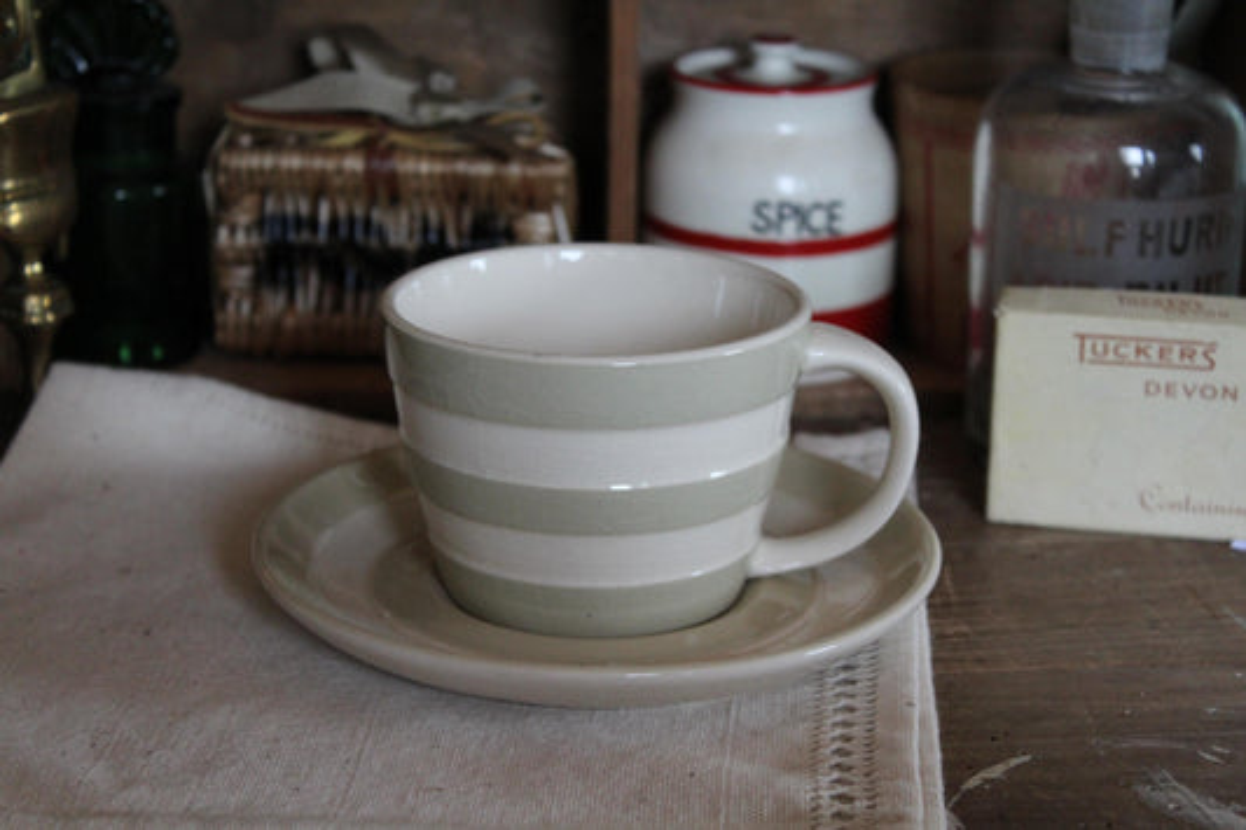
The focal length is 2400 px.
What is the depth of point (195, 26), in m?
0.854
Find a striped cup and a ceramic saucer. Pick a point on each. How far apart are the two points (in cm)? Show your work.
Striped cup: pixel (613, 431), depth ~ 56.0 cm
Ceramic saucer: pixel (445, 646), depth ~ 56.3 cm
Gap across the image ~ 6.4 cm
Depth gap = 56.3 - 56.0 = 0.3 cm
Straight-line distance = sqrt(gap across the image**2 + depth gap**2) = sqrt(6.4**2 + 0.3**2) = 6.4 cm
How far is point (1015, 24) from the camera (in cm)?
86.5
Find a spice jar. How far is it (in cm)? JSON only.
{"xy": [781, 174], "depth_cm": 78.8}
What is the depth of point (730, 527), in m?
0.587
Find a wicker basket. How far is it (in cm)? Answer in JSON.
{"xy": [363, 220], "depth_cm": 80.0}
